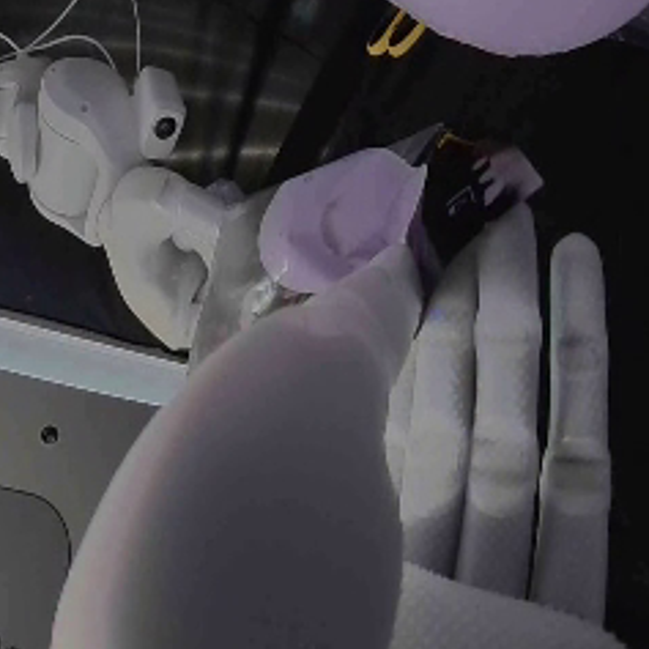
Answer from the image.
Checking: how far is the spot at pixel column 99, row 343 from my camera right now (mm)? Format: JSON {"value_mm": 1492}
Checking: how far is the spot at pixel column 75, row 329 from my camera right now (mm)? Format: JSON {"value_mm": 1468}
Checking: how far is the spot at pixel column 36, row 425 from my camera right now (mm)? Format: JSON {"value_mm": 1186}
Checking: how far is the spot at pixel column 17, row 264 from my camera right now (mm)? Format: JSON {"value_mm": 1172}
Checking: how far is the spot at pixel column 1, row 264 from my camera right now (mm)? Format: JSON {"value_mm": 1138}
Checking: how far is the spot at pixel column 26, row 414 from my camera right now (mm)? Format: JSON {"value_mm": 1183}
